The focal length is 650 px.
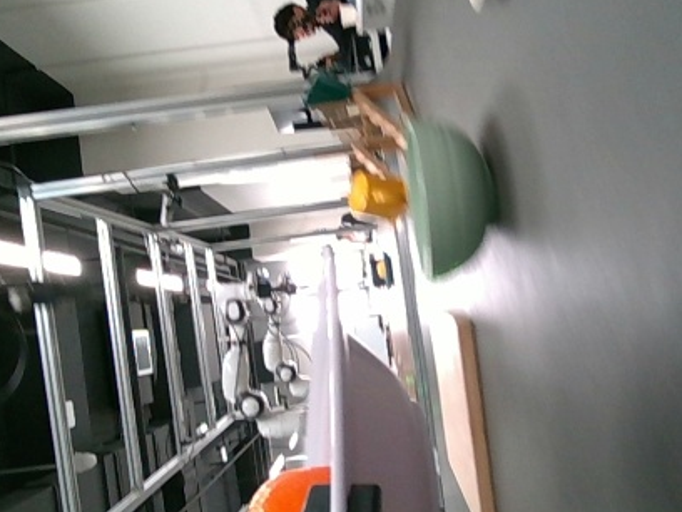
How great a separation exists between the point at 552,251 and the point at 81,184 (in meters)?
1.990

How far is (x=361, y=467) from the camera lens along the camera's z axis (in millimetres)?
162

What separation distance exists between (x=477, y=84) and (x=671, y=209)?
31.3 centimetres

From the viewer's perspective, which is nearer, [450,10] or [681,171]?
[681,171]

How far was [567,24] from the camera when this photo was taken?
0.288m

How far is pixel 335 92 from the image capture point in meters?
1.142

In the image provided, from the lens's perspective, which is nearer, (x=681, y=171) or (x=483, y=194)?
(x=681, y=171)

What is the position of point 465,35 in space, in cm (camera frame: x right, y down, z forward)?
(10.0, -17.4, 52.3)

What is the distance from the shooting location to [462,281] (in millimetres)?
696

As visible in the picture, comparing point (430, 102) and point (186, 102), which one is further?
point (186, 102)

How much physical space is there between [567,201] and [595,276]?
0.045 metres

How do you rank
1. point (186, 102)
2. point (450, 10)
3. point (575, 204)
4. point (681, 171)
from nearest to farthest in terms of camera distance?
1. point (681, 171)
2. point (575, 204)
3. point (450, 10)
4. point (186, 102)

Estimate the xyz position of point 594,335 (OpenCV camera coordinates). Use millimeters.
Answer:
(119, 37, 294)

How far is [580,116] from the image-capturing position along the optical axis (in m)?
0.283

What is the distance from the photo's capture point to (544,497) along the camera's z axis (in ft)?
1.406

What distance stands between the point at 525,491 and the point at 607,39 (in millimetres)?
364

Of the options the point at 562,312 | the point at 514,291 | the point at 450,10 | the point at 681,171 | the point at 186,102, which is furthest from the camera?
the point at 186,102

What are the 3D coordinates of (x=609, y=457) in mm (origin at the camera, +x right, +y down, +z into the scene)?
(126, 94, 290)

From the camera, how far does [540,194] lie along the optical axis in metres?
0.359

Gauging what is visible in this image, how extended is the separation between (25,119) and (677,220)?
1525 millimetres

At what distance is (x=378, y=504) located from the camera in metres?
0.144

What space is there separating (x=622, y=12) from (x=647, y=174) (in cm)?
5.9

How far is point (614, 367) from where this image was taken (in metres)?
0.274
